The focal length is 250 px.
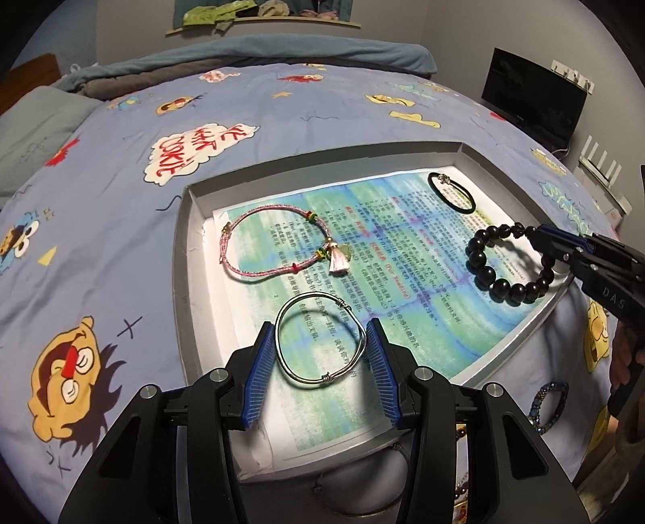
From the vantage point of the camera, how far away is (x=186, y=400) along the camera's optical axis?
0.066 meters

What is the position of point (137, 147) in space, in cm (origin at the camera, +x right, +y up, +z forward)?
(-28.0, 18.0, 26.5)

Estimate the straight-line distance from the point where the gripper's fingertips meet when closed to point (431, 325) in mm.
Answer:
67

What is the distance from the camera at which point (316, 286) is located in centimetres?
15.1

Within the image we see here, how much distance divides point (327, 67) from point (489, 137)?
2.222ft

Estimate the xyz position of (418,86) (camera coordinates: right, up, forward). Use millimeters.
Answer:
(339, 637, 659)

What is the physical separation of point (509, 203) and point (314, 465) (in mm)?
278

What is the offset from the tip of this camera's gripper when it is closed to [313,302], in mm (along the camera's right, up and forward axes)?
(-5, 14, 13)

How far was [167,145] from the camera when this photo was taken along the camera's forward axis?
0.260 meters

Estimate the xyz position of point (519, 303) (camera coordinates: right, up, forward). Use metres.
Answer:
(0.150, -0.028, 0.144)

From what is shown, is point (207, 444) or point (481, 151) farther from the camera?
point (481, 151)

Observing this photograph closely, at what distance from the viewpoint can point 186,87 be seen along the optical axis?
0.495 meters

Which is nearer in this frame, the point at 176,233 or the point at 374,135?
the point at 176,233

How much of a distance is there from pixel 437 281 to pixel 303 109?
1.157 ft

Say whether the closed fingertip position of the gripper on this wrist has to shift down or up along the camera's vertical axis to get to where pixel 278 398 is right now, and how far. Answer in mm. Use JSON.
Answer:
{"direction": "down", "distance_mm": 30}

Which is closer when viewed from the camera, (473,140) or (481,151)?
(481,151)

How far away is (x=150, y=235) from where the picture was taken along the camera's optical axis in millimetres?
164

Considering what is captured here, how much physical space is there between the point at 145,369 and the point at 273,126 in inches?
12.53

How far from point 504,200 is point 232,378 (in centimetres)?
28.3

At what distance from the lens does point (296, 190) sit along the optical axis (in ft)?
0.669

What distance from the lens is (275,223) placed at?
18.2 centimetres

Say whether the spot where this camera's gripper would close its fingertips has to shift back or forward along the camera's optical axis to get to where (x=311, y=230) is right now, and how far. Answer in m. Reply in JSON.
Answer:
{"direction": "forward", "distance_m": 0.049}

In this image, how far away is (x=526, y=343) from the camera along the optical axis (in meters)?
0.128

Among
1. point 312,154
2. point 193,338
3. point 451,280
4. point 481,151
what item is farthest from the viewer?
point 481,151

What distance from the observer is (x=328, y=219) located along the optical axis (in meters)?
0.186

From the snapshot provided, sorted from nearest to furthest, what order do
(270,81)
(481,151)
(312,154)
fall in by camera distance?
(312,154) < (481,151) < (270,81)

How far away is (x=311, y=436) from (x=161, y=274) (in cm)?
13.7
